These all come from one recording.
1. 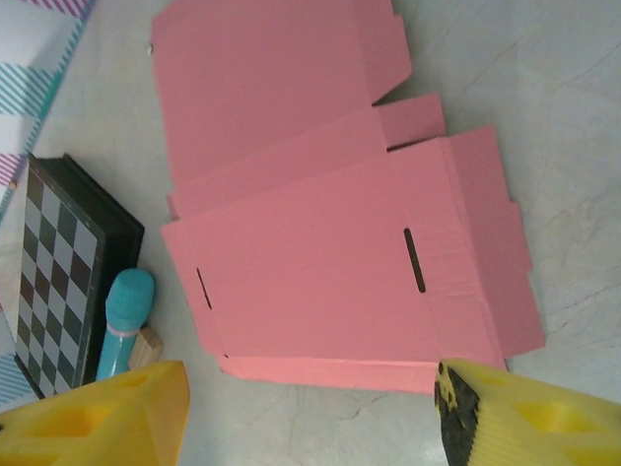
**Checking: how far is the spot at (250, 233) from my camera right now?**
Around 29.2 cm

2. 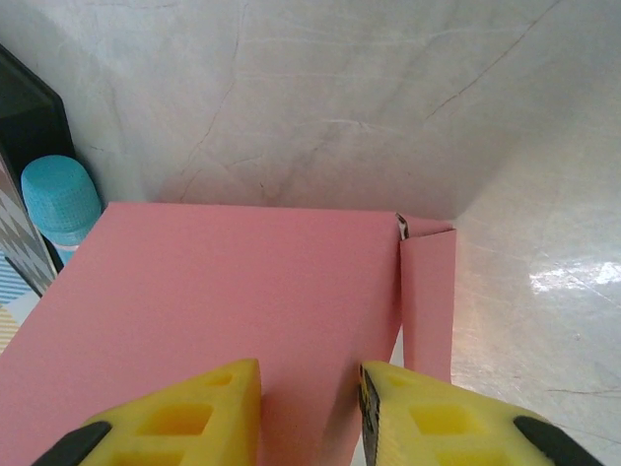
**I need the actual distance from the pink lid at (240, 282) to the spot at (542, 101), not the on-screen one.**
Around 10.0 cm

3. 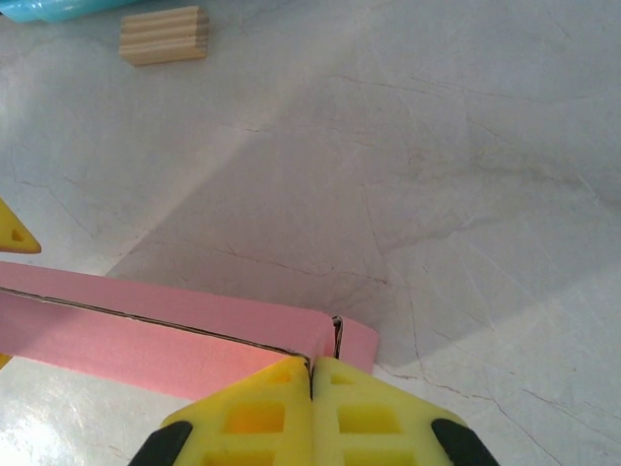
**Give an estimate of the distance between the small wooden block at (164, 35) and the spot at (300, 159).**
Around 12.5 cm

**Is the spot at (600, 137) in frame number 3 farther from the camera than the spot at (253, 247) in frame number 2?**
Yes

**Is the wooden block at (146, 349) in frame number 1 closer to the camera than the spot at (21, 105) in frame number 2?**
No

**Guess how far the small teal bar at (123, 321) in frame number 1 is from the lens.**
Around 39.5 cm

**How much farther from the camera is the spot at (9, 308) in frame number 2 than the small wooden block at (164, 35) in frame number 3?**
39.5 cm

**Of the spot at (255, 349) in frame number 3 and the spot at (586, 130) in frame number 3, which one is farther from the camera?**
The spot at (586, 130) in frame number 3

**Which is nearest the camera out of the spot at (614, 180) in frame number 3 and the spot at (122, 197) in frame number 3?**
The spot at (614, 180) in frame number 3

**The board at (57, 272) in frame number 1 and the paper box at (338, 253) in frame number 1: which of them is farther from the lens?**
The board

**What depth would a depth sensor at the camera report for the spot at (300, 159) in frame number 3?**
Around 24.0 cm

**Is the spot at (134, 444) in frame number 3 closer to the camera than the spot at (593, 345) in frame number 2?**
No

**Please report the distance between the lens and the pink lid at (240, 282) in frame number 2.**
Around 13.2 cm

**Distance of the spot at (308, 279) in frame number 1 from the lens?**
Around 27.2 cm

